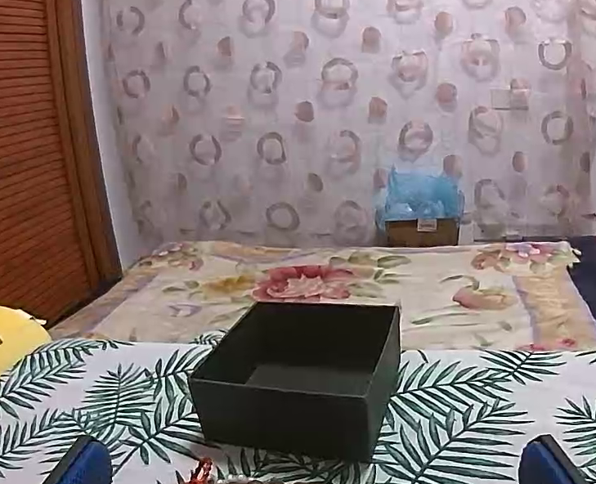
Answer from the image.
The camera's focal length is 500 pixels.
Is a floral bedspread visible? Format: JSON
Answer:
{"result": true}
